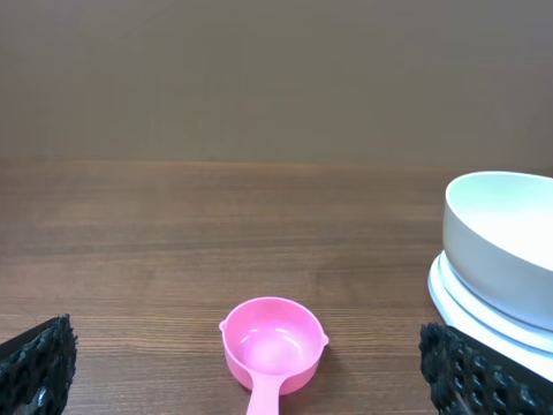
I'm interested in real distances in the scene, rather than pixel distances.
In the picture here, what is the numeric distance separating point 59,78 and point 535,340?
633 millimetres

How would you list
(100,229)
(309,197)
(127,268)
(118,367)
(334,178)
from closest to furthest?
(118,367), (127,268), (100,229), (309,197), (334,178)

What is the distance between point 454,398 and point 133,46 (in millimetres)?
563

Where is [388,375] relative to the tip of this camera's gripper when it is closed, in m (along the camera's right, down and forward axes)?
(0.091, 0.093, 0.191)

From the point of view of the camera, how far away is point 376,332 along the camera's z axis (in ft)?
1.05

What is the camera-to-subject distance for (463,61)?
56.5cm

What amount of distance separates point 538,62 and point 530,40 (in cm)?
3.9

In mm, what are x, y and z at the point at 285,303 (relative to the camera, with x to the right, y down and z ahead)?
(7, 77, 301)

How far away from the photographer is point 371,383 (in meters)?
0.28

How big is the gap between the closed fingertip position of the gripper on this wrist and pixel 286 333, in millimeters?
220

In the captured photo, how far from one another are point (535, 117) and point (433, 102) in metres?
0.18

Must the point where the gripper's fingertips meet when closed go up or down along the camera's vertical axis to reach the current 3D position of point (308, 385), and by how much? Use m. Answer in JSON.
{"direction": "down", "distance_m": 0.096}

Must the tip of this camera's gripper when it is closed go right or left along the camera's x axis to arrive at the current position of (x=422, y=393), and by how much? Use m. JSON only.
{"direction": "right", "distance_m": 0.111}

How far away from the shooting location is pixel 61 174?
543 mm

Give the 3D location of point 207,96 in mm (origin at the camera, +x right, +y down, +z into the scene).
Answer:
(-104, -168, 561)

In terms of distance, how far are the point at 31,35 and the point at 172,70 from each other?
0.20 meters

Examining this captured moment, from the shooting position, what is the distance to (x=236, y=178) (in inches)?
22.16

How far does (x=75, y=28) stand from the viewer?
498 mm

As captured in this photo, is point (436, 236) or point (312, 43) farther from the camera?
point (312, 43)

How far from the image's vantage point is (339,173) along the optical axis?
599mm

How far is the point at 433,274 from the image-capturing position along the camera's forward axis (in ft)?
1.17

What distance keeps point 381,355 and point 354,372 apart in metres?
0.03

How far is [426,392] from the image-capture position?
0.28 meters

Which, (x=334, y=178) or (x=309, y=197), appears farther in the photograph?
(x=334, y=178)

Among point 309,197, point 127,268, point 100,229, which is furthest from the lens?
point 309,197

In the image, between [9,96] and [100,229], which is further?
[9,96]

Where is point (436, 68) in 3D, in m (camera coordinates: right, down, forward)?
(0.238, -0.207, 0.568)
